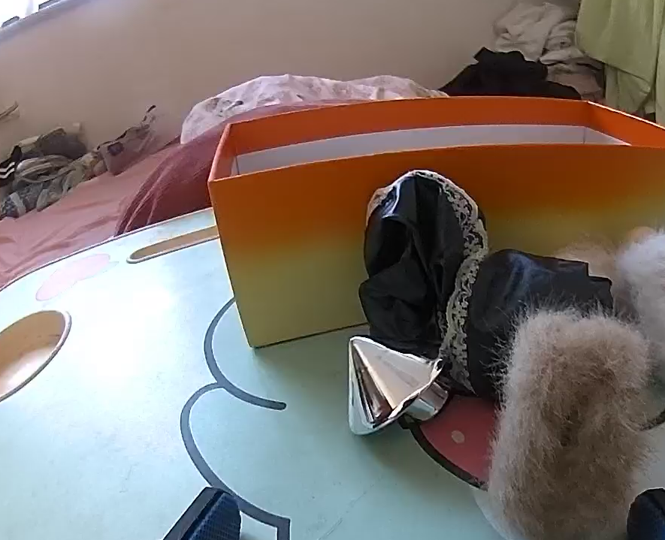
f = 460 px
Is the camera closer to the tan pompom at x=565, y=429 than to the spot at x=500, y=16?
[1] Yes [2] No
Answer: 1
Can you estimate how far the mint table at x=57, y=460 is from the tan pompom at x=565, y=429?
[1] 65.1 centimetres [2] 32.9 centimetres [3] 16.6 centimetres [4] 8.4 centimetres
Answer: 3
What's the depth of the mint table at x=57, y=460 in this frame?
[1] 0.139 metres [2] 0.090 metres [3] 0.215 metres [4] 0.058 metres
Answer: 1
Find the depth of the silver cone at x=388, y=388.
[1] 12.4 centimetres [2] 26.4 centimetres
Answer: 1
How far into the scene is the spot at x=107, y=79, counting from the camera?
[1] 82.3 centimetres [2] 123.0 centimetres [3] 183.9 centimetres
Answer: 2
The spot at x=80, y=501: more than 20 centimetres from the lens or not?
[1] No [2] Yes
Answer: 1
